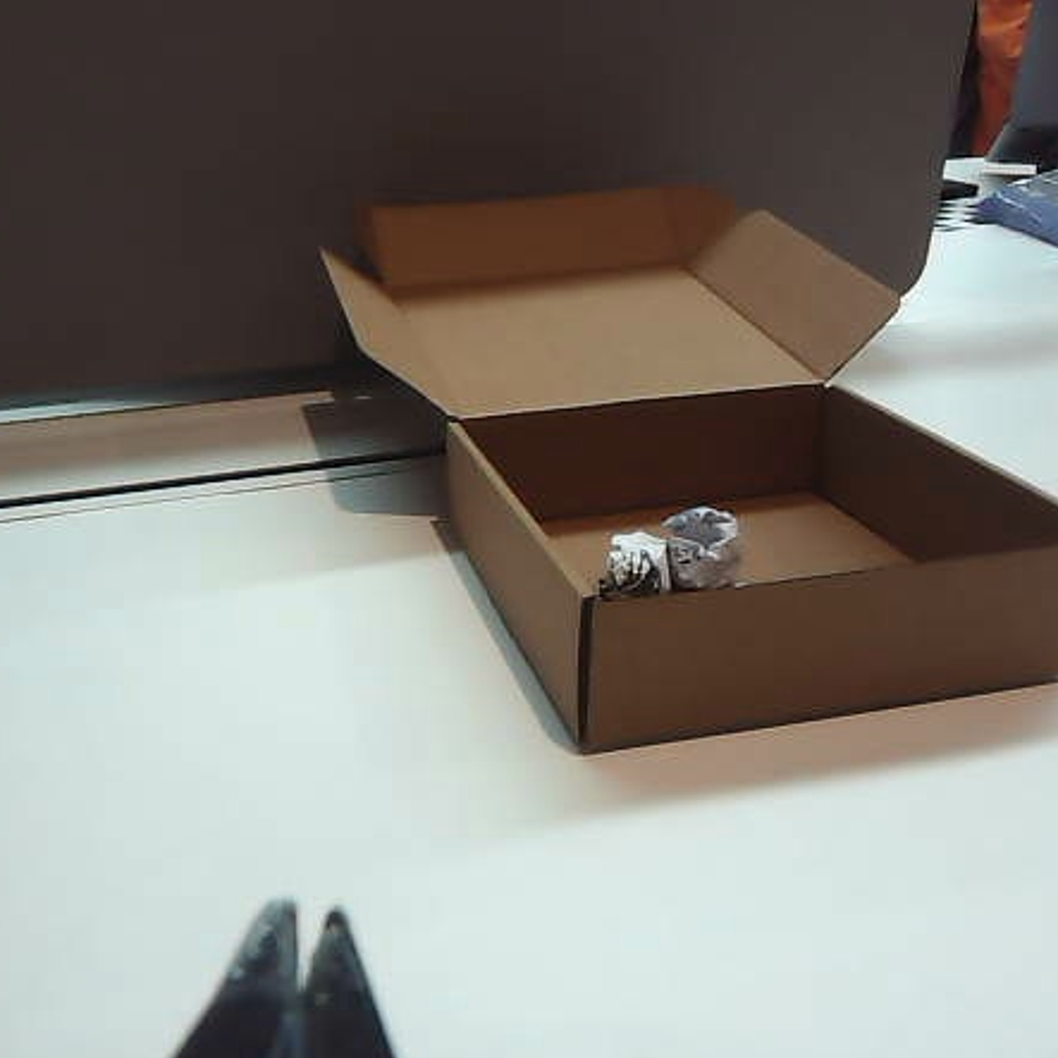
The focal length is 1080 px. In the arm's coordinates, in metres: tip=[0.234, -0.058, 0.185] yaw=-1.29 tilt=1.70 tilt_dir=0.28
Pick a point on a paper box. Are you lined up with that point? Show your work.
Paper box: at (774, 634)
Going straight down, the gripper lands: below the image
Gap right in the image ~ 0.126 m
Gap up in the image ~ 0.263 m
Image right, in the arm's axes = (cos(yaw), sin(yaw)) = (cos(-1.29), sin(-1.29)) = (0.277, -0.961)
Image up, in the arm's axes = (-sin(yaw), cos(yaw)) = (0.961, 0.277)
Move = gap right * image right + gap up * image up = 0.126 * (0.277, -0.961) + 0.263 * (0.961, 0.277) = (0.288, -0.048) m
Target = tip + move = (0.234, -0.058) + (0.288, -0.048) = (0.522, -0.106) m
Length of the move = sqrt(0.288**2 + (-0.048)**2) = 0.292 m
Lined up (within 0.02 m)? 0.292 >= 0.02, so no
